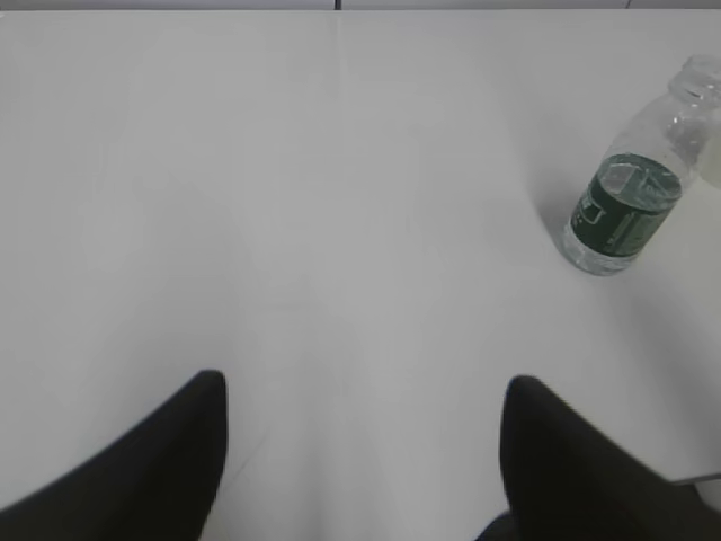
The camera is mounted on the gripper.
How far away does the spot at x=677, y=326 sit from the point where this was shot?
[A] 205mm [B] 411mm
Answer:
[B] 411mm
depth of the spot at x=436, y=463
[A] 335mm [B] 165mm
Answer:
[A] 335mm
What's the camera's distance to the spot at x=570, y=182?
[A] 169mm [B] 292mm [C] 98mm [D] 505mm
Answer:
[D] 505mm
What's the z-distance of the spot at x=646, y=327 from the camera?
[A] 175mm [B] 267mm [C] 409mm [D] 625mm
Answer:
[C] 409mm
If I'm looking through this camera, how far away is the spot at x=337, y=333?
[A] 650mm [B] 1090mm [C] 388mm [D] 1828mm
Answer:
[C] 388mm
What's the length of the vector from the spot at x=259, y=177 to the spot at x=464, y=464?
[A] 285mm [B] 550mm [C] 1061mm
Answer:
[A] 285mm
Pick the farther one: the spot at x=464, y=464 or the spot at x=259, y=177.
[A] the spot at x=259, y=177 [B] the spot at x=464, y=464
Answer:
[A] the spot at x=259, y=177
